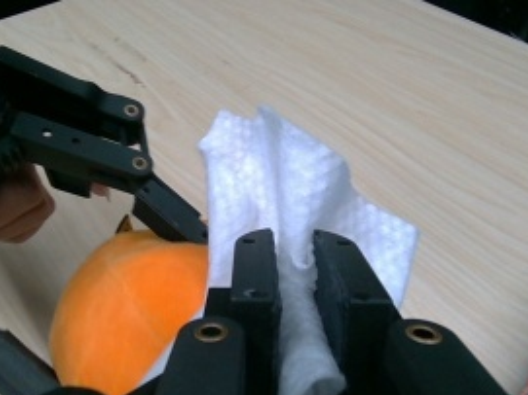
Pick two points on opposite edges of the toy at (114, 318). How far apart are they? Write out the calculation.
Actual size ≈ 5.6 cm
Edges: (63, 381), (177, 243)
Apparent size = √((177 - 63)² + (381 - 243)²) = 179 px
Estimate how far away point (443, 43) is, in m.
0.424
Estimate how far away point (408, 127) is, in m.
0.345
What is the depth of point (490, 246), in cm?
27.2
